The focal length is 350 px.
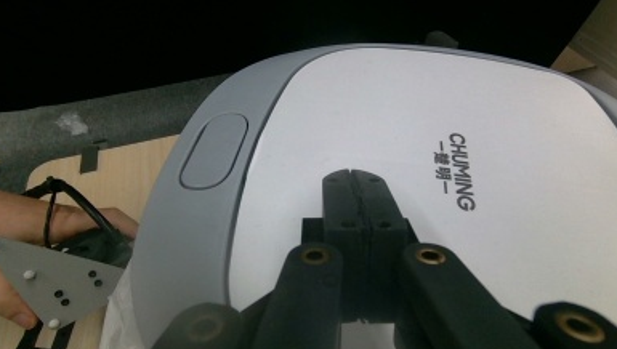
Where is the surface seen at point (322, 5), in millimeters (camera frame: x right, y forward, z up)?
(56, 1327, 643)

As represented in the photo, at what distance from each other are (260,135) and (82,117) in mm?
1631

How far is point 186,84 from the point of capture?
1.52 metres

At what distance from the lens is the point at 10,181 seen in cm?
131.3

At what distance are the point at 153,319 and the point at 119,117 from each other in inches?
61.38

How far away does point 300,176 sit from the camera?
11.6cm

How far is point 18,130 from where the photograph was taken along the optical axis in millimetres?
1485

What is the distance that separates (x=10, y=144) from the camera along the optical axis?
143.4 centimetres

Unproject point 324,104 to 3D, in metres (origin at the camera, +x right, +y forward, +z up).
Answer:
(0.007, 0.151, 0.030)

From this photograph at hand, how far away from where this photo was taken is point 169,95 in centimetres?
149.5

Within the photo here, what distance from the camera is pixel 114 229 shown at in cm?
27.9

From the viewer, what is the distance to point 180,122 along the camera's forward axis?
1406mm

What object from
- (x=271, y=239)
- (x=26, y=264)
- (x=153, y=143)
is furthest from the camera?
(x=153, y=143)

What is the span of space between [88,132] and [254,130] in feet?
5.08

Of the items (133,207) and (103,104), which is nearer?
(133,207)

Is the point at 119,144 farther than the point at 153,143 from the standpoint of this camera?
Yes

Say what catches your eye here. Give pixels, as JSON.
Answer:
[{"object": "lid", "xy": [496, 148]}]

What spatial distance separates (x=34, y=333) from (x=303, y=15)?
4.305ft
